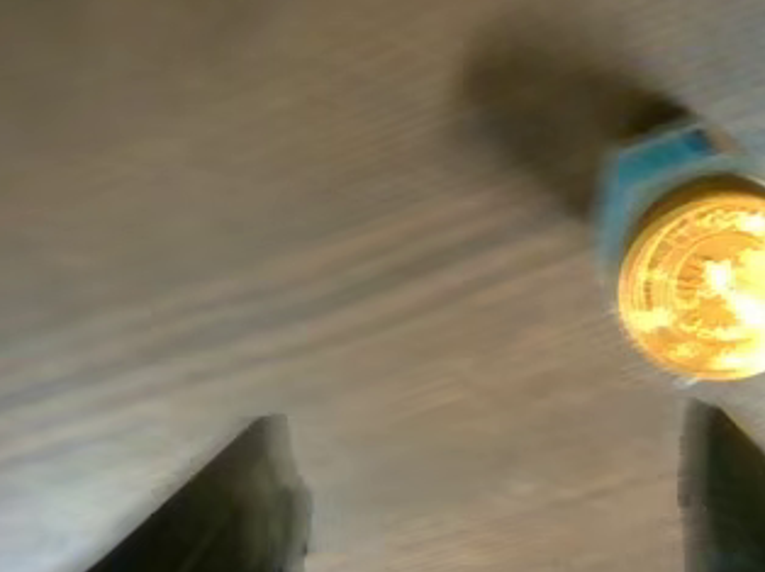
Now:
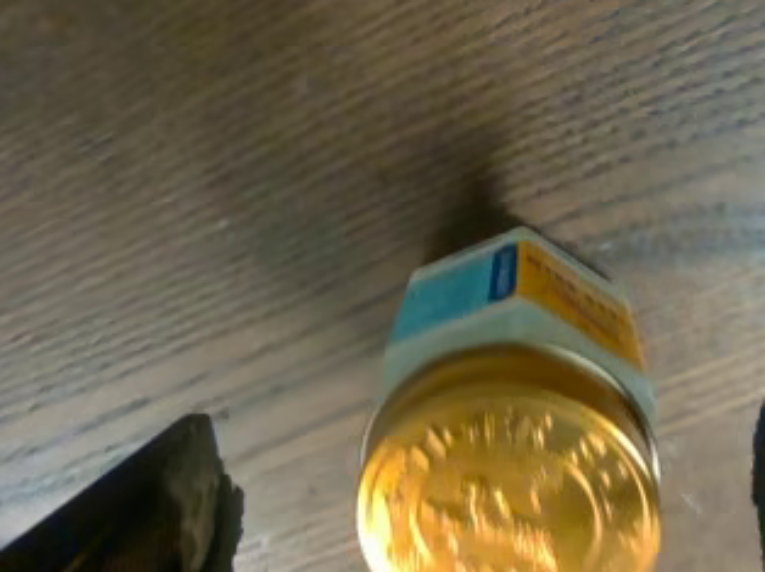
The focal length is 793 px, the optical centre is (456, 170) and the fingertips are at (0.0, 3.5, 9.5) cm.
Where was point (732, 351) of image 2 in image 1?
out of view
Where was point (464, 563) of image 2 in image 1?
[698, 315]
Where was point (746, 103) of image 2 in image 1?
out of view
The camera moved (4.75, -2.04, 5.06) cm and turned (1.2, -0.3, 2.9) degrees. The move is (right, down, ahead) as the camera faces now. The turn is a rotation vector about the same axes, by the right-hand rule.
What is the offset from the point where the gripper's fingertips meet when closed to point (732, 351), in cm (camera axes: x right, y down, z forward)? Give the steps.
Same point in image 1: out of view, so can't triangulate
Depth by eye ≈ 14.6 cm
Right of the camera = (x - centre x) · depth / focal length = (732 - 456) · 14.6 / 793 = 5.1 cm
Down from the camera = (y - centre y) · depth / focal length = (351 - 170) · 14.6 / 793 = 3.3 cm
Offset = (right, down, depth) - fingertips = (5.1, 3.3, 14.6) - (0.0, 3.5, 9.5) = (5.1, -0.2, 5.1) cm
Is that point where the fingertips would close? no
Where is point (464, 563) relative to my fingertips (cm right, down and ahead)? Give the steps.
Same point in image 1: (698, 315)
Lens distortion: small
With the camera's turn undone = (698, 315) rotated by (-1.2, 0.3, -2.9) degrees = (711, 320)
Parallax in x = 711 - 464 = 247 px
Pixels from centre = 711 - 456 = 255 px
Depth = (focal length · move right - pixels from centre · move ahead) / parallax = (793 · 4.75 - 255 · 5.06) / 247 = (3766.75 - 1290.3) / 247 = 2476.45 / 247 = 10.0 cm
Right of the camera = (x - centre x) · depth / focal length = (464 - 456) · 10.0 / 793 = 0.1 cm
Down from the camera = (y - centre y) · depth / focal length = (563 - 170) · 10.0 / 793 = 5.0 cm
Offset = (right, down, depth) - fingertips = (0.1, 5.0, 10.0) - (0.0, 3.5, 9.5) = (0.1, 1.5, 0.5) cm
Is that point where the fingertips would close? maybe
